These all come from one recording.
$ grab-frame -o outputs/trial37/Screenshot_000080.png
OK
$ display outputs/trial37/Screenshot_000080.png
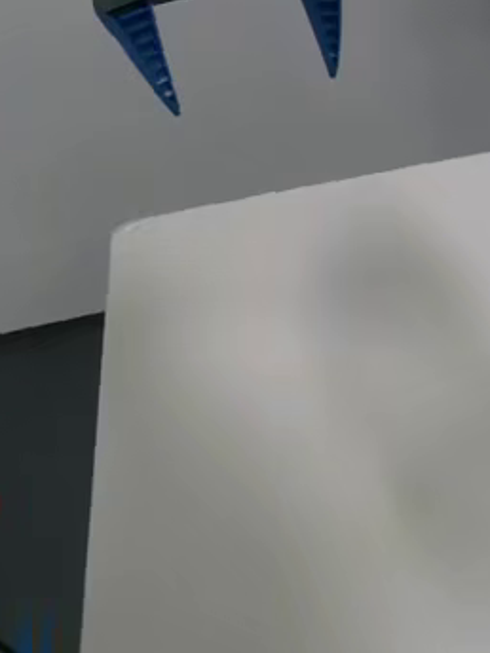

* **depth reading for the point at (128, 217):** 195 centimeters.
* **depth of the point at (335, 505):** 62 centimeters.
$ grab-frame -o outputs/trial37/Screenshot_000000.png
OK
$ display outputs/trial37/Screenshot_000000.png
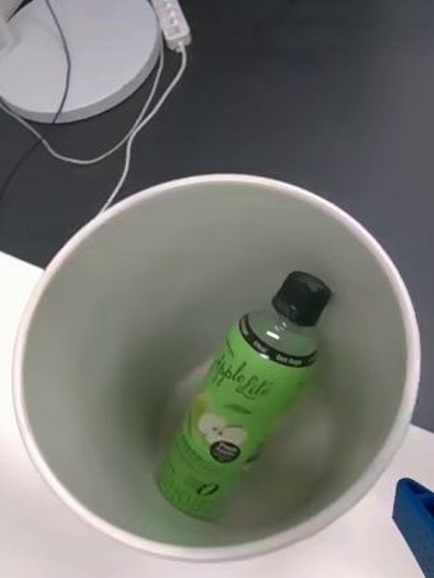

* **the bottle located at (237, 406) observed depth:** 36 centimeters.
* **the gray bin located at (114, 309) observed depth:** 37 centimeters.
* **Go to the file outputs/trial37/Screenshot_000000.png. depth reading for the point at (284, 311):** 34 centimeters.
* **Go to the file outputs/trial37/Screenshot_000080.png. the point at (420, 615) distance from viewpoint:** 53 centimeters.
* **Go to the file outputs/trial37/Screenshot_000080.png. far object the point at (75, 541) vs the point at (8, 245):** The point at (8, 245).
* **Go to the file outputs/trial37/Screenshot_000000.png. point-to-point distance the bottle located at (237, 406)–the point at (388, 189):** 118 centimeters.
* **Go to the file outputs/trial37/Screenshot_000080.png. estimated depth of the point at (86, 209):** 192 centimeters.
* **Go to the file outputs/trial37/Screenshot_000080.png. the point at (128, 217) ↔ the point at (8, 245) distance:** 32 centimeters.
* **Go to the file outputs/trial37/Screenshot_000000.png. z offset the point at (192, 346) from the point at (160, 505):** 9 centimeters.
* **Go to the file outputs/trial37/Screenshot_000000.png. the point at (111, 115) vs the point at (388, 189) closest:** The point at (388, 189).
